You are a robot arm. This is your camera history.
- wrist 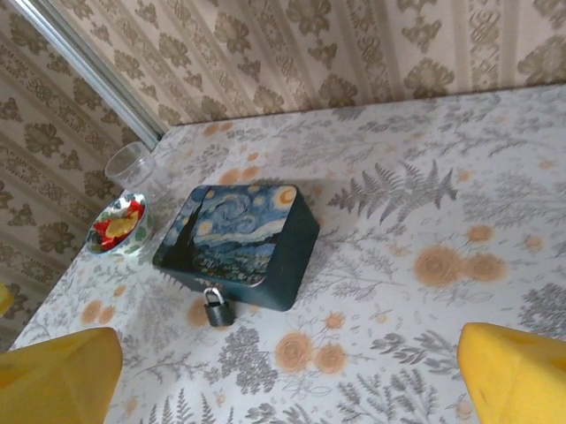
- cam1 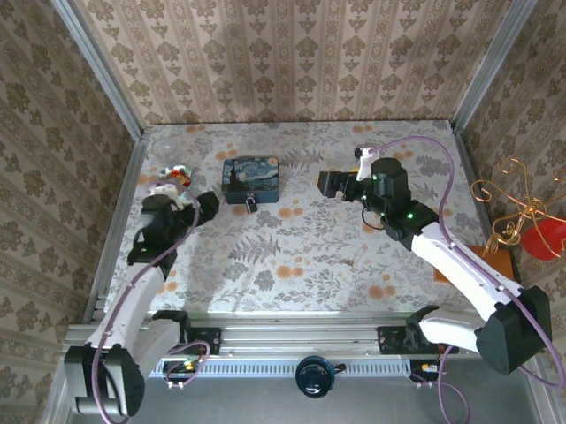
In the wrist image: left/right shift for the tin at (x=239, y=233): 0.050 m left.
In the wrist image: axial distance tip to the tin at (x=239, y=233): 0.275 m.
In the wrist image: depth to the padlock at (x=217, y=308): 0.403 m.
